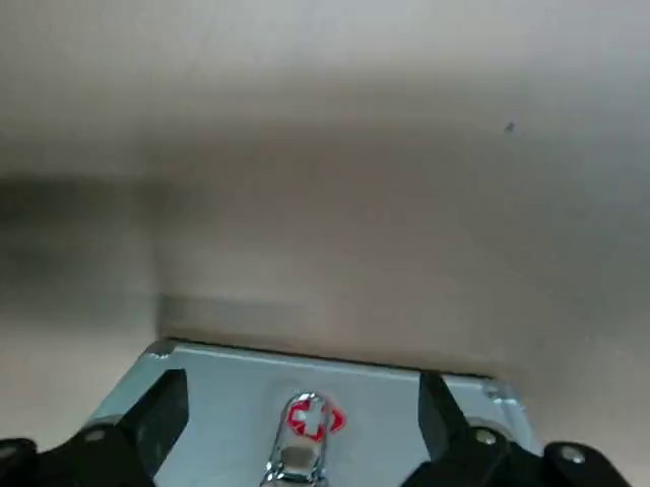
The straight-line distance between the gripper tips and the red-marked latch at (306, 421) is 7 centimeters.
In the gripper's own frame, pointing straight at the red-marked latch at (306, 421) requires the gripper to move down.
